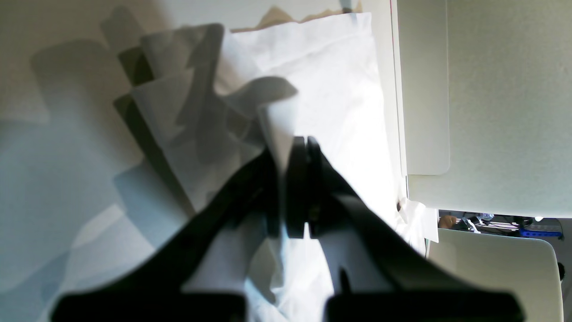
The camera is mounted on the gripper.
### please estimate depth for the spot at (55,279)
Roughly is fine. Answer in a sentence.
By my estimate, the spot at (55,279) is 10 centimetres from the camera.

### please estimate depth for the spot at (439,38)
Roughly is fine. Answer in a sentence.
By my estimate, the spot at (439,38) is 51 centimetres from the camera.

### please estimate depth for the spot at (457,76)
Roughly is fine. Answer in a sentence.
By my estimate, the spot at (457,76) is 52 centimetres from the camera.

